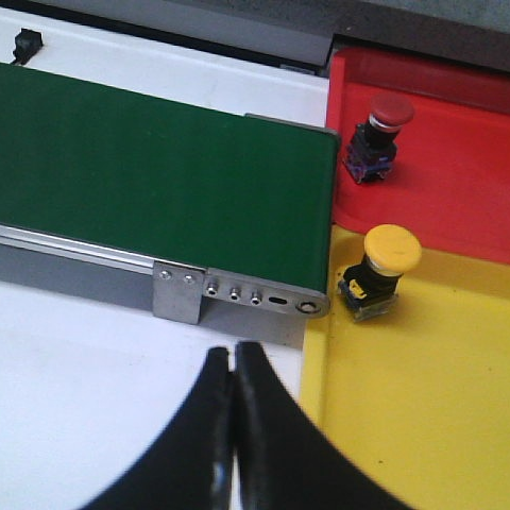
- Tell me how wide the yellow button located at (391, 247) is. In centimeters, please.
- 3.7 cm.
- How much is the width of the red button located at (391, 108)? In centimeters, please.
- 3.5 cm.
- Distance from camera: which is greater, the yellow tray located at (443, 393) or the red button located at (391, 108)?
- The red button.
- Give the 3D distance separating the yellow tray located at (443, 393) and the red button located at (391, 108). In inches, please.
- 8.8 in.
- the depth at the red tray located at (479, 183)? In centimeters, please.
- 49.8 cm.
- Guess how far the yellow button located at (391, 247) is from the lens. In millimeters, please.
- 344 mm.
